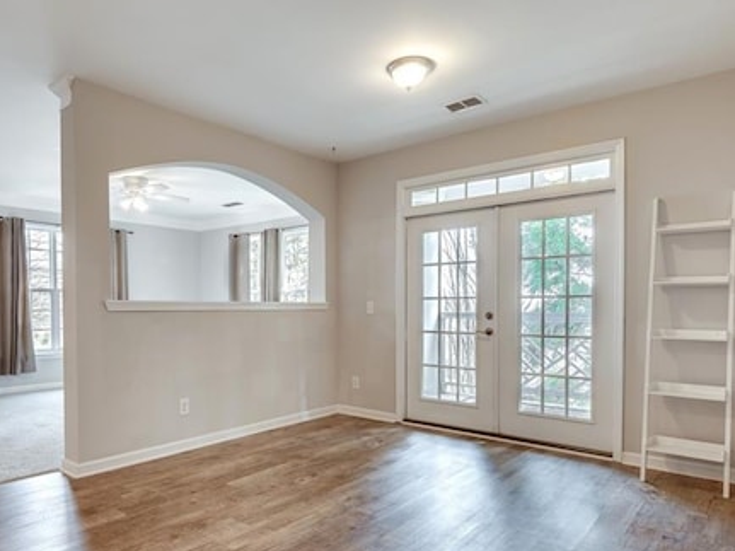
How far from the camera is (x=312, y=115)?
4.16 m

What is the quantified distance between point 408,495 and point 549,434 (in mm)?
1675

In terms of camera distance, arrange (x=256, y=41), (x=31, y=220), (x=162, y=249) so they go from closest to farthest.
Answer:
(x=256, y=41) → (x=31, y=220) → (x=162, y=249)

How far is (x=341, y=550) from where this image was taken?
2336mm

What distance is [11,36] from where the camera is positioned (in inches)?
107

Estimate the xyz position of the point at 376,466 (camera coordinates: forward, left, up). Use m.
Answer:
(3.59, -0.05, -1.36)

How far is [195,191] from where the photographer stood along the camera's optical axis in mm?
6610

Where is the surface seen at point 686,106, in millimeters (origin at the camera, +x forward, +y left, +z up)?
(3795, -2155, 1147)

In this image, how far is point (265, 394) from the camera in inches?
183

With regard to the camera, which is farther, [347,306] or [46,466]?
[347,306]

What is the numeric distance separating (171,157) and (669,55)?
3444mm

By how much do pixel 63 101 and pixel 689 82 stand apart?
429cm

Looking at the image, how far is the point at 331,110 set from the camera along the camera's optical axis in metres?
4.07

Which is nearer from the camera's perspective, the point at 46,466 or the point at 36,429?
the point at 46,466

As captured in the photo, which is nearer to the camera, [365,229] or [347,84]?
[347,84]

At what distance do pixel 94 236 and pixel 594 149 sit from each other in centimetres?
373

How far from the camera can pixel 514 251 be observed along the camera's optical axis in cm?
444

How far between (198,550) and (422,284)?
324 centimetres

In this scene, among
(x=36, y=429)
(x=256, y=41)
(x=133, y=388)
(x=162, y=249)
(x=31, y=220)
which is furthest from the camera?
(x=162, y=249)

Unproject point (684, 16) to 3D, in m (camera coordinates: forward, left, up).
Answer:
(2.96, -1.66, 1.37)

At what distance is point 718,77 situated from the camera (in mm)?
3687

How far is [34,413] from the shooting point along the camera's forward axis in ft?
16.6

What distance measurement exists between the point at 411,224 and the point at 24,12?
3464 millimetres
